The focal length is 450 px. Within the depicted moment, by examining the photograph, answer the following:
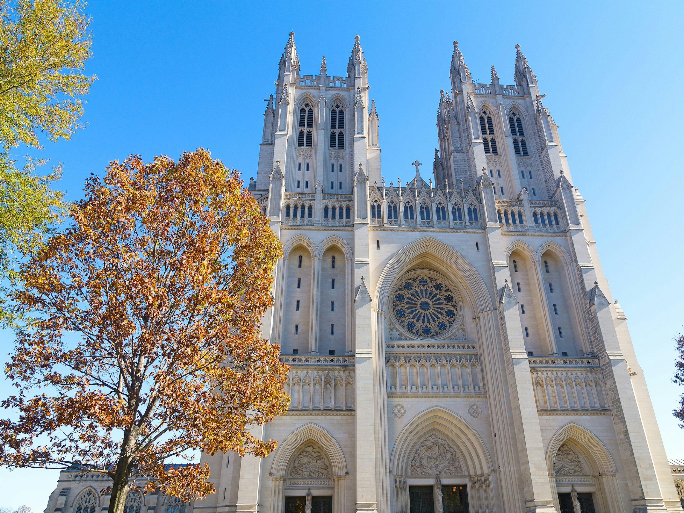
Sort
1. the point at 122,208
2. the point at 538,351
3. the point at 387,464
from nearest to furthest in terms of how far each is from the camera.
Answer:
the point at 122,208 → the point at 387,464 → the point at 538,351

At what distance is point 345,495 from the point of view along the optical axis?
20.2 meters

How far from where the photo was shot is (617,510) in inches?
816

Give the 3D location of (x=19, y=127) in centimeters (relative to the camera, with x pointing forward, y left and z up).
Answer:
(1202, 874, 350)

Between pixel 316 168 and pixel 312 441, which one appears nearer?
pixel 312 441

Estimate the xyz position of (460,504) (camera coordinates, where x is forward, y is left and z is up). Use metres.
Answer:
(22.13, -5.84, -12.24)

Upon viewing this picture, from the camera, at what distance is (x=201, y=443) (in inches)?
425

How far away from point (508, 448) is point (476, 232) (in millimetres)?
12263

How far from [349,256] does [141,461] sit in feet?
56.3

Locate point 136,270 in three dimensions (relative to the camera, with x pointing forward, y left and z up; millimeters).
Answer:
(10874, 5015, -348)

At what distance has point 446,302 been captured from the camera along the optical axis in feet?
89.6

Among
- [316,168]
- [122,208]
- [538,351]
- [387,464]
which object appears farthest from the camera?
[316,168]

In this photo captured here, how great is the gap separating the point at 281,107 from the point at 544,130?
729 inches

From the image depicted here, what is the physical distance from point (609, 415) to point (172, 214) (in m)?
22.9

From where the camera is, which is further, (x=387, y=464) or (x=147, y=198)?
(x=387, y=464)

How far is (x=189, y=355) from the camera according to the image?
35.4 feet

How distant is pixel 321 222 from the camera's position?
89.1ft

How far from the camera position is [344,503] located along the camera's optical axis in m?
20.1

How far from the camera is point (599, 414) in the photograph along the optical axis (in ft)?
74.4

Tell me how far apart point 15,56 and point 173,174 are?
517 cm

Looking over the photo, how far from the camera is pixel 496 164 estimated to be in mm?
32027

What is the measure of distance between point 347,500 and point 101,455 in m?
13.4

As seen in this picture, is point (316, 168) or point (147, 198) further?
point (316, 168)
